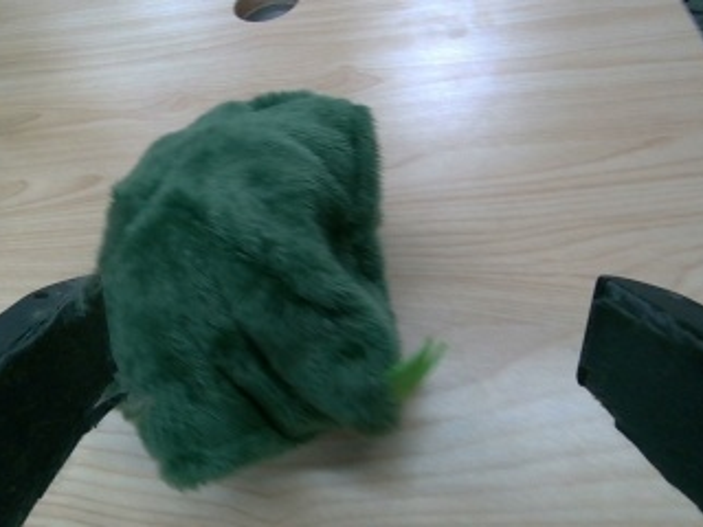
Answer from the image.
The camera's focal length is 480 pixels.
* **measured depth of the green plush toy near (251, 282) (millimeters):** 129
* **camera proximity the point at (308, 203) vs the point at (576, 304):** point at (308, 203)
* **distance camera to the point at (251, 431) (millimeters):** 139
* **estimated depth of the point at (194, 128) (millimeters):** 164
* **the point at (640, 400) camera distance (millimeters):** 80
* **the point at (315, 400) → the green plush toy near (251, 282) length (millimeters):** 39
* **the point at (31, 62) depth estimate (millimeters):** 337
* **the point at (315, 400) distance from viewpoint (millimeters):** 136
